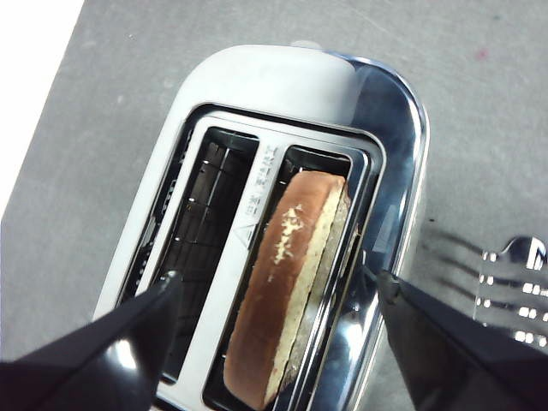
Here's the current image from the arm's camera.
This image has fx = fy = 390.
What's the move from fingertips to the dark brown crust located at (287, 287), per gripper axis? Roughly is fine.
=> right 0 cm, down 1 cm and forward 1 cm
